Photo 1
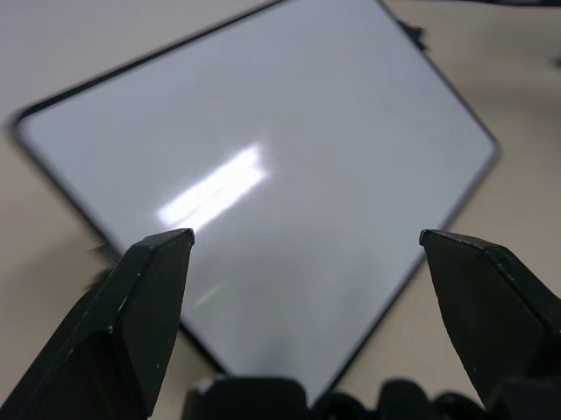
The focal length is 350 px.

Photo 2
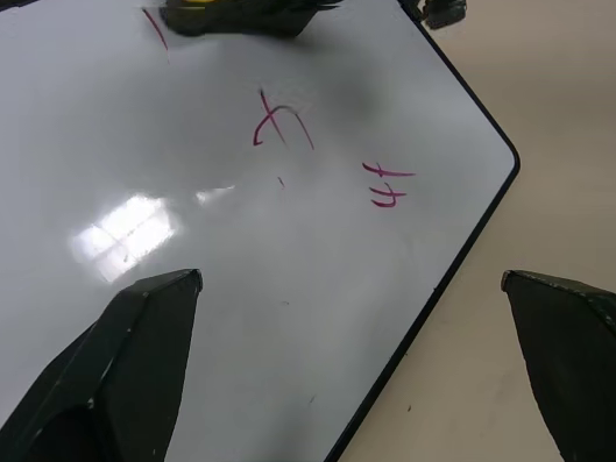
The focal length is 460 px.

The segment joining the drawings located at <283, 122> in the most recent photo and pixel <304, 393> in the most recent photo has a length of 96mm.
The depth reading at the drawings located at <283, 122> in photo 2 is 170mm.
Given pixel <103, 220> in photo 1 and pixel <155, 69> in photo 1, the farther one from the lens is pixel <155, 69> in photo 1.
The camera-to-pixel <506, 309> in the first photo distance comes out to 68mm.
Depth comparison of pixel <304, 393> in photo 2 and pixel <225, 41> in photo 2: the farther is pixel <225, 41> in photo 2.
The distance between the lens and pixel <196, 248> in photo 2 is 141mm.
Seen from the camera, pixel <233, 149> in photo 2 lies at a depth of 158mm.
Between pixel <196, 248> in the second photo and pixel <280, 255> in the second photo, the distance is 29mm.
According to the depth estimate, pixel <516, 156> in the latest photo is 243mm from the camera.
